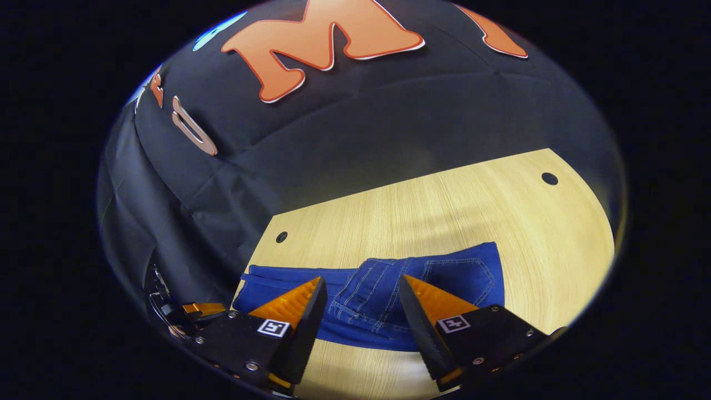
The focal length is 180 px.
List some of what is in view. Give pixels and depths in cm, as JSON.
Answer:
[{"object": "tabletop", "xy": [416, 210], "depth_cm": 37.9}, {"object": "waist", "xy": [372, 289], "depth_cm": 25.4}, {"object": "back pocket", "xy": [461, 275], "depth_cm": 21.4}]

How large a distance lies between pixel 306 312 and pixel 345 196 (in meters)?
0.459

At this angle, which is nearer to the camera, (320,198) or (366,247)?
(366,247)

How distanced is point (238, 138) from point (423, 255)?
0.554 metres

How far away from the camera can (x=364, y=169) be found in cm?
44.6

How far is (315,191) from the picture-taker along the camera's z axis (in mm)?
533

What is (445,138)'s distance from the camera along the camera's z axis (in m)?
0.341

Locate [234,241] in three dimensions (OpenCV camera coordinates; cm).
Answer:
(-63.1, 21.8, 74.6)

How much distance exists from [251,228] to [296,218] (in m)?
0.330

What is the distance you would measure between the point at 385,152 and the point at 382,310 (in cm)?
36.4

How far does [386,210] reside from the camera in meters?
0.420

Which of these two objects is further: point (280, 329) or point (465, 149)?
point (465, 149)

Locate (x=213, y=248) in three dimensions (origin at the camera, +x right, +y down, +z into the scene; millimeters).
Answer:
(-808, 280, 734)

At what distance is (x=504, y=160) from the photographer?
0.354 meters

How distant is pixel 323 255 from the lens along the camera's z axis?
0.403 metres

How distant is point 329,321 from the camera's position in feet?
0.788

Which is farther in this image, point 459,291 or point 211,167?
point 211,167

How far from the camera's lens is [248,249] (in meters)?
0.813
